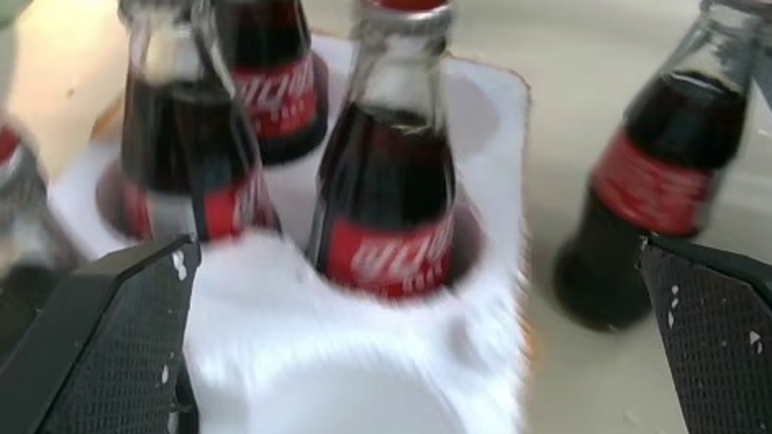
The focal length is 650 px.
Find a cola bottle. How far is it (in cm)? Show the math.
Location: (661, 167)
Edges: (622, 126), (724, 169)
Apparent size = sqrt((724 - 622)**2 + (169 - 126)**2) = 111 px
True size ~ 4.4 cm
Depth = focal length * true size / apparent size = 650 * 4.4 / 111 = 25.8 cm
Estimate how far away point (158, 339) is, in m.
0.08
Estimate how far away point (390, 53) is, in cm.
18.0
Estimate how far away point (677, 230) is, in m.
0.28
